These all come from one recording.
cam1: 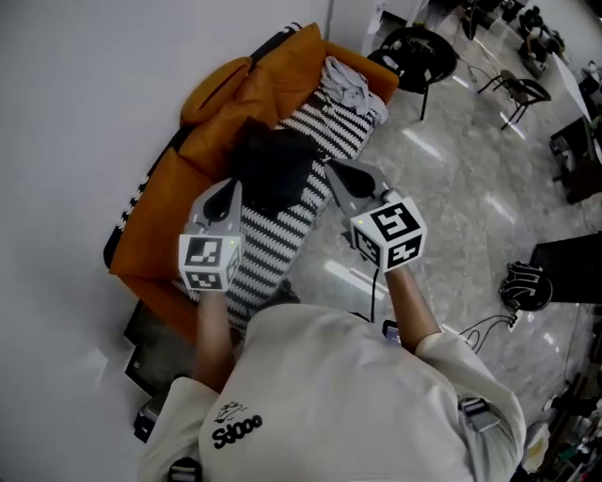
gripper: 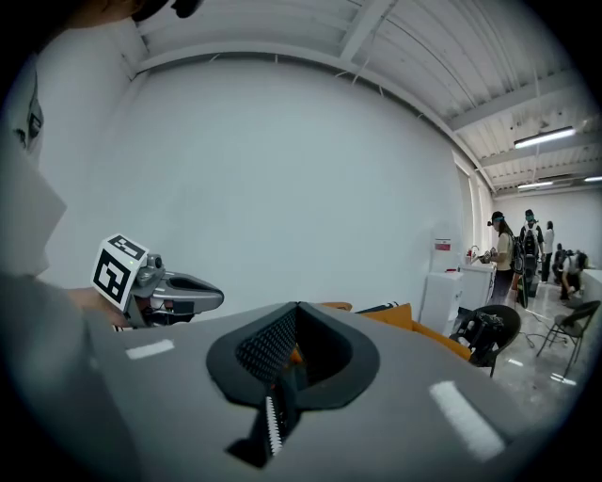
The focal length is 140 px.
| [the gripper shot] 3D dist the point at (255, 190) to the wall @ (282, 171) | 200 mm |
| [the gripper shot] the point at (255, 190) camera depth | 754 mm |
